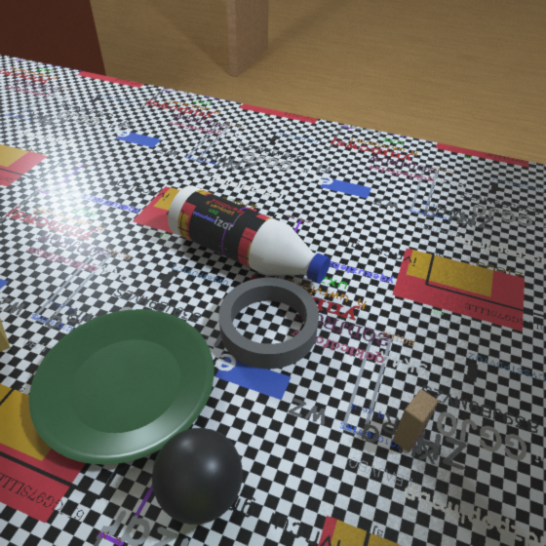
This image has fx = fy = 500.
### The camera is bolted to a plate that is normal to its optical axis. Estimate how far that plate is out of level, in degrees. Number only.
45

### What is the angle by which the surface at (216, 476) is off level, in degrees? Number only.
39

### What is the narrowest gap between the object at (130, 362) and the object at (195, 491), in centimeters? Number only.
1.6

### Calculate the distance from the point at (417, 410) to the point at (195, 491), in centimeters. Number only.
17.9

